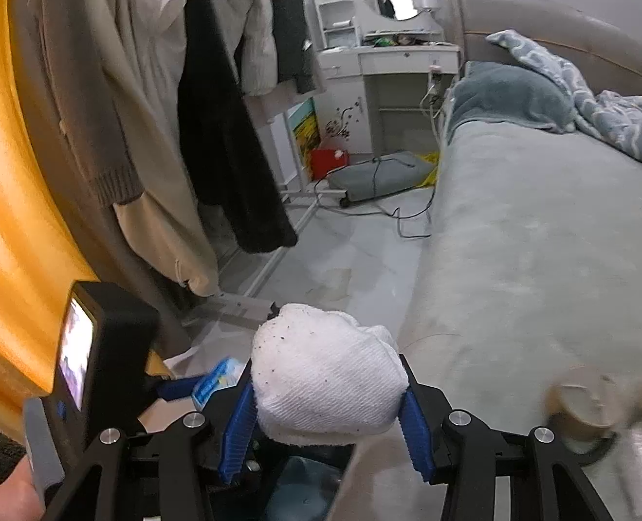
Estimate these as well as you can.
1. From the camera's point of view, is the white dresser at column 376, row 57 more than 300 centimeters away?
nope
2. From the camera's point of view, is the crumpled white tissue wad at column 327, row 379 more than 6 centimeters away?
yep
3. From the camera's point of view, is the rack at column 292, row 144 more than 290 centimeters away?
nope
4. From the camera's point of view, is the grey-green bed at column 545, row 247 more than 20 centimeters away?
yep
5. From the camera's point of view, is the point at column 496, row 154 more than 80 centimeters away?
nope
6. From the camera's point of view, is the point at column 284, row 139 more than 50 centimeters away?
yep
